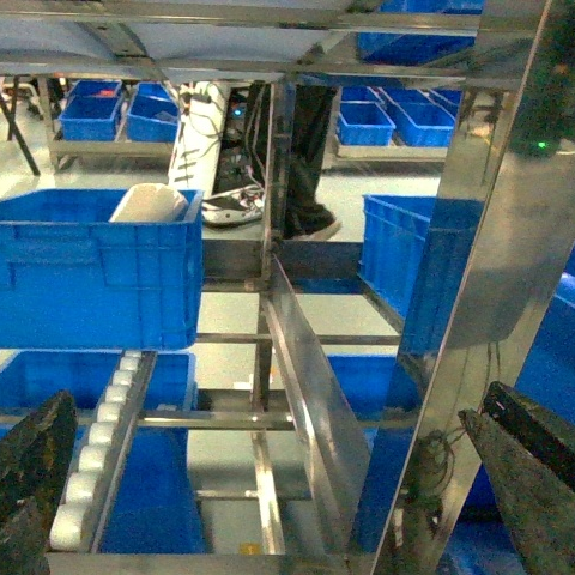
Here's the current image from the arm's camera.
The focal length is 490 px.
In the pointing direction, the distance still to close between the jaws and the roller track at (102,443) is 24 cm.
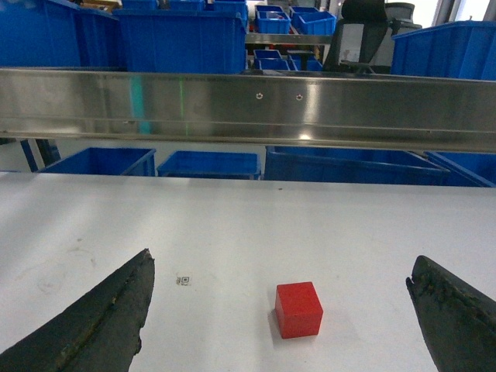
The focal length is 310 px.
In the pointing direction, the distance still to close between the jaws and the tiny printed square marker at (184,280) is 17 cm.
